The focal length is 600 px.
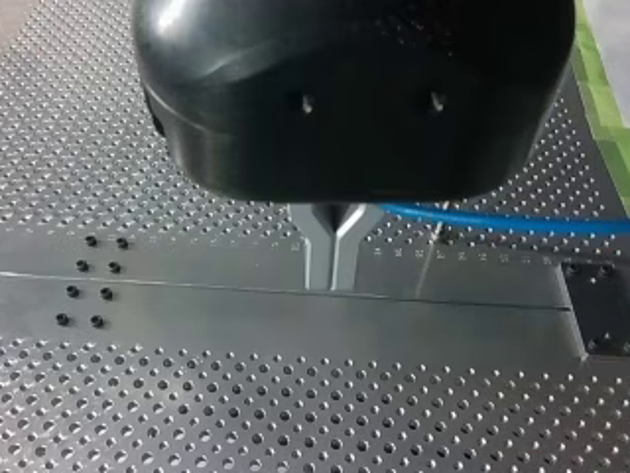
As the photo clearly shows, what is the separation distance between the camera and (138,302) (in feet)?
1.721

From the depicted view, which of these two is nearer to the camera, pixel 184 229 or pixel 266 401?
pixel 266 401

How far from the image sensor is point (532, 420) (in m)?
0.474

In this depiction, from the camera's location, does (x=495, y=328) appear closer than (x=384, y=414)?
No

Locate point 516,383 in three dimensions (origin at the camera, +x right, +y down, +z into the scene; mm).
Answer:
(164, 120, 495)

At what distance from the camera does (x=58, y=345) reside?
0.492 m

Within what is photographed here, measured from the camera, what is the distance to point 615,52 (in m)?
0.838

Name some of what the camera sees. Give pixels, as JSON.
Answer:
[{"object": "cable", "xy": [510, 223]}]

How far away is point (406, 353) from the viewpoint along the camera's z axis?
0.507 meters

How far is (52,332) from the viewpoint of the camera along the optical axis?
19.69 inches

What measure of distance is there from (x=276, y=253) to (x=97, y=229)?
17.8cm

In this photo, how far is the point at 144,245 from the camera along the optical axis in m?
0.569

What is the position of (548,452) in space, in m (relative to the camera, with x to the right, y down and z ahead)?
(0.176, 0.163, 0.458)

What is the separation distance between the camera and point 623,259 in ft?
1.934

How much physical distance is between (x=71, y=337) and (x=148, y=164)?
0.222 metres

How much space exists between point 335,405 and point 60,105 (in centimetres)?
48.9

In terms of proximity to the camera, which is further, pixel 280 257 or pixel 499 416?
pixel 280 257

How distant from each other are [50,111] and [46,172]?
0.106 metres
